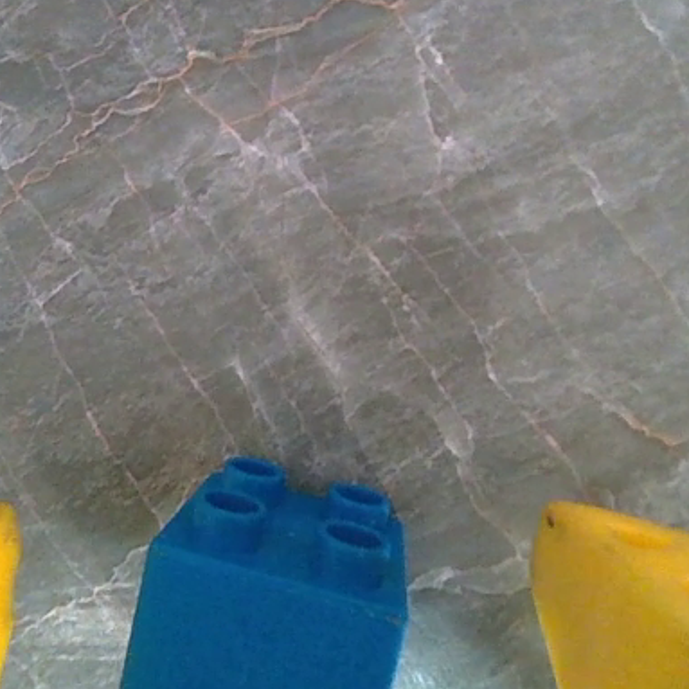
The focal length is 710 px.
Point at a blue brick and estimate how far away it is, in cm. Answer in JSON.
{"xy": [268, 630], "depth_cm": 8.2}
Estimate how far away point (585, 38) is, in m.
0.105
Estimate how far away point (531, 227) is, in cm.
10.7
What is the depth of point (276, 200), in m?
0.113
